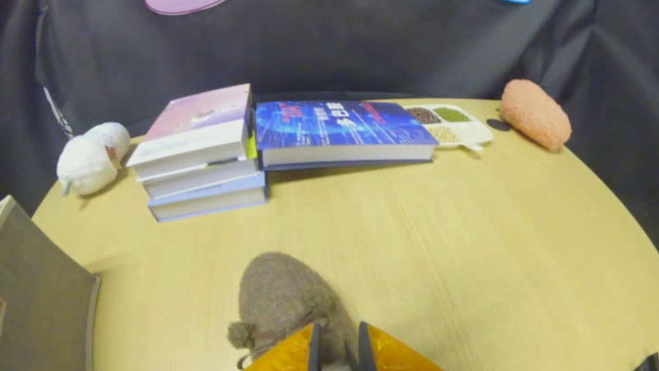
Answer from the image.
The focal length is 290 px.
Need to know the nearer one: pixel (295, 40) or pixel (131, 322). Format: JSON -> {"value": "pixel (131, 322)"}
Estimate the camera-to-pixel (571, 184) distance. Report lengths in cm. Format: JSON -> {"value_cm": 41.1}
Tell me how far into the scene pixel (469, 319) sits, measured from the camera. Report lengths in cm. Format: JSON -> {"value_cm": 24.1}
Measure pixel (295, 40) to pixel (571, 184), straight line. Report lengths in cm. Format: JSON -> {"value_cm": 72.7}
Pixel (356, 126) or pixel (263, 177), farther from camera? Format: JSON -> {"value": "pixel (356, 126)"}
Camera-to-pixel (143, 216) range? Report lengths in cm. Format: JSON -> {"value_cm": 38.4}
